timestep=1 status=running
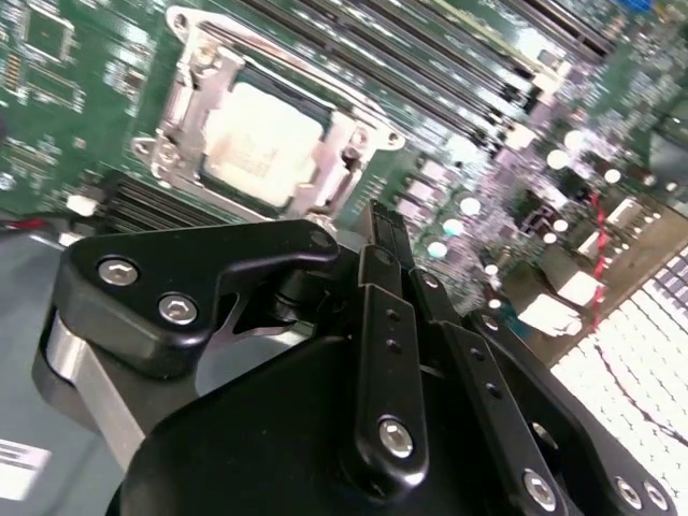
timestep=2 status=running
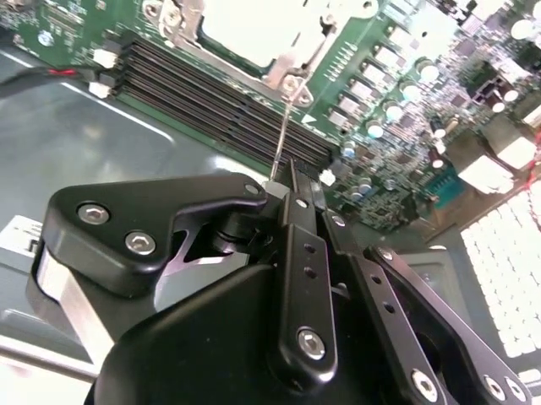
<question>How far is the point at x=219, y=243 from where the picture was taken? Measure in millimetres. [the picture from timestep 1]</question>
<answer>~93 millimeters</answer>
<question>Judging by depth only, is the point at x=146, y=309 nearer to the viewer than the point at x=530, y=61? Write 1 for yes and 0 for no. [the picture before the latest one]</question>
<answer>1</answer>
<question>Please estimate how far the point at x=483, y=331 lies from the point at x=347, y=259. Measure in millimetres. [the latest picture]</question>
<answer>~106 millimeters</answer>
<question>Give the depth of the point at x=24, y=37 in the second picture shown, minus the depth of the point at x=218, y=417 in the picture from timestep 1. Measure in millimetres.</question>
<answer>132 millimeters</answer>
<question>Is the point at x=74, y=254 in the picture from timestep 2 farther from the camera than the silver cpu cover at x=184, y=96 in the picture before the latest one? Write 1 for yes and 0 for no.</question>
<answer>0</answer>
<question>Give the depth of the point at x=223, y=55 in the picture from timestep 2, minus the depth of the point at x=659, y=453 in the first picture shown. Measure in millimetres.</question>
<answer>34 millimeters</answer>
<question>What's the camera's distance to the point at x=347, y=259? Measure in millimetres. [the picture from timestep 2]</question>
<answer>~101 millimeters</answer>
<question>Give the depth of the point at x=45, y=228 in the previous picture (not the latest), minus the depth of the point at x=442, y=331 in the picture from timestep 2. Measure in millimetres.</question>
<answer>90 millimeters</answer>
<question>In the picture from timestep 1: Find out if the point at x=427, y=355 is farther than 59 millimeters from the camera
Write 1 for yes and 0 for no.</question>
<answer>1</answer>
